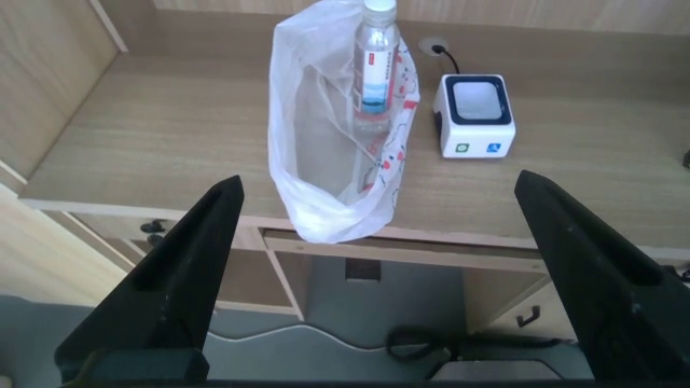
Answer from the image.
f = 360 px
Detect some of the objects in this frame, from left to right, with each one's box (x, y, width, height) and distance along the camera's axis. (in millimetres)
1. white plastic bag: [268, 0, 152, 244], 495 mm
2. clear plastic bottle: [353, 0, 47, 133], 413 mm

